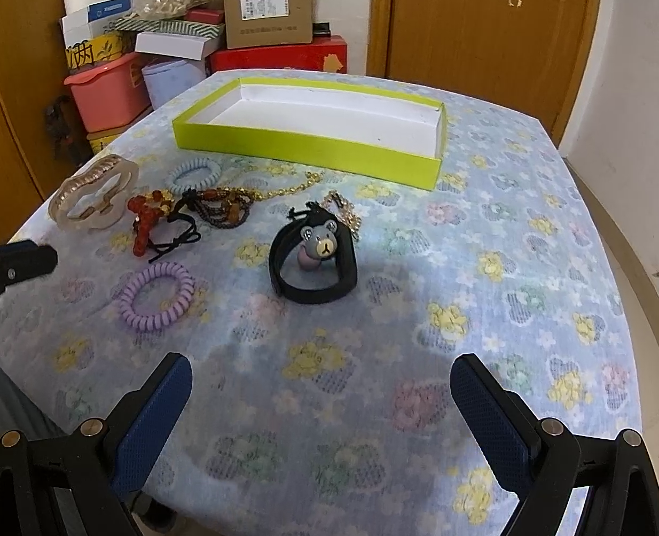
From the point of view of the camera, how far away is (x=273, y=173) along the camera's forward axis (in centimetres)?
28.8

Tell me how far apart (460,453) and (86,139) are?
1151 millimetres

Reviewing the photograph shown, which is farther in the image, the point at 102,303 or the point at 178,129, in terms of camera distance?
the point at 178,129

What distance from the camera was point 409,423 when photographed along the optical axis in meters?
0.152

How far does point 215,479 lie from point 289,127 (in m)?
0.345

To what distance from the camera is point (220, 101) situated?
0.374 m

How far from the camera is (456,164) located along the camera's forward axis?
31.3 centimetres

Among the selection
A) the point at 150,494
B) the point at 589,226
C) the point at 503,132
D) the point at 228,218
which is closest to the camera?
the point at 150,494

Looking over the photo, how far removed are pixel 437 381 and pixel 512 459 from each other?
107 millimetres

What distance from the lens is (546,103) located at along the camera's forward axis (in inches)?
39.97

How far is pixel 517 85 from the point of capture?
38.22 inches

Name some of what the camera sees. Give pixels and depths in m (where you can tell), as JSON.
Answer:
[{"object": "floral worktop", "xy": [481, 240], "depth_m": 0.240}, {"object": "purple coiled plastic hair tie", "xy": [155, 296]}]

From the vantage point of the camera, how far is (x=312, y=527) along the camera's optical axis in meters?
0.116

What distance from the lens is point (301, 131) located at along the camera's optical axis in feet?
1.126

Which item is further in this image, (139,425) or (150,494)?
(150,494)

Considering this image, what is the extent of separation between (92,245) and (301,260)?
0.185 metres

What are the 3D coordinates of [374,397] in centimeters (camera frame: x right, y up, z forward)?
(2.4, -6.8, 16.2)

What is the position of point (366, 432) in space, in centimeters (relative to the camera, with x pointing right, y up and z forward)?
(1.9, -8.2, 14.9)
